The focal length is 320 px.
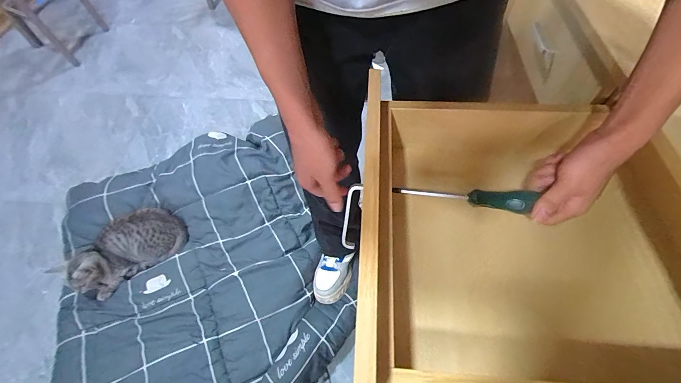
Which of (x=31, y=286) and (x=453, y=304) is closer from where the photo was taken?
(x=453, y=304)

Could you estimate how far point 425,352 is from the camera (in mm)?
353

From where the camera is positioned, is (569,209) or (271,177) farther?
(271,177)

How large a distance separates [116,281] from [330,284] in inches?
24.54

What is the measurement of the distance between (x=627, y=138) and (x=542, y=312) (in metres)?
0.208

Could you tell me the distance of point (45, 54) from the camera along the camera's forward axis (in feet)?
4.821

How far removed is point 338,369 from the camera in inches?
34.02

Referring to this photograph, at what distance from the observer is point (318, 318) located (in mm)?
846

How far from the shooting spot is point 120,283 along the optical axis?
36.40 inches

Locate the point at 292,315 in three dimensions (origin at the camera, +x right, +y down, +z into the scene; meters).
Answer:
(-0.128, 0.330, 0.850)

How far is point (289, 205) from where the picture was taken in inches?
41.06

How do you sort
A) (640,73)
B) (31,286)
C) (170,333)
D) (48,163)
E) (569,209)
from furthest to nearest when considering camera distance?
(48,163)
(31,286)
(170,333)
(569,209)
(640,73)

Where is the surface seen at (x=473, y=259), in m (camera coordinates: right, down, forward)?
(0.173, 0.088, 0.415)

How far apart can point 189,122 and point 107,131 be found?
1.024 feet

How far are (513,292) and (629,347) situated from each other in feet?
0.391

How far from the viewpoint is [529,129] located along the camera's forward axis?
1.512 feet

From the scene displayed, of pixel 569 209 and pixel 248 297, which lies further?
pixel 248 297

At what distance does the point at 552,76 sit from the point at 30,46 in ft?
6.956

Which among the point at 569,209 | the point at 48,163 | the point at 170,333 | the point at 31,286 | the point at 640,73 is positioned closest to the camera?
the point at 640,73

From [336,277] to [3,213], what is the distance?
1.163 m

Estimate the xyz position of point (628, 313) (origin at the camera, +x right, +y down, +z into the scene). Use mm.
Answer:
(330, 140, 366)

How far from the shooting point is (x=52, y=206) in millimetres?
1110

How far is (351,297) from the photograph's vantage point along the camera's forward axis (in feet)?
2.908
